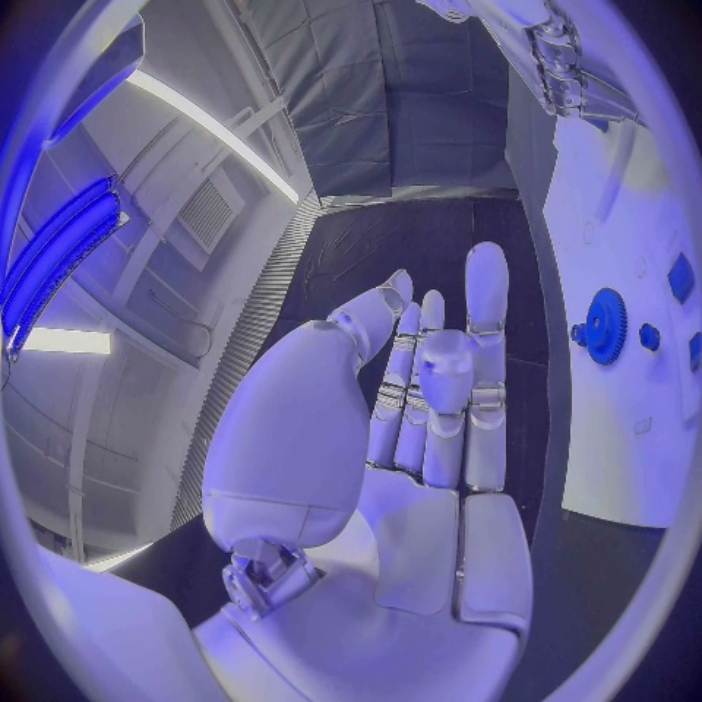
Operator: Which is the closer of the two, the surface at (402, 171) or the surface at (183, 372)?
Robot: the surface at (402, 171)
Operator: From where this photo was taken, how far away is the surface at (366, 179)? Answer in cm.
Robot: roughly 113.9 cm
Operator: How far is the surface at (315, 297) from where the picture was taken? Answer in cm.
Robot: roughly 106.9 cm
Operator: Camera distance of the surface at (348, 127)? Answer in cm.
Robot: roughly 90.5 cm
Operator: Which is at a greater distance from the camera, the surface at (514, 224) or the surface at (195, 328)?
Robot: the surface at (195, 328)
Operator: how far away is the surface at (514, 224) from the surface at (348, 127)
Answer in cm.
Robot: roughly 103.6 cm
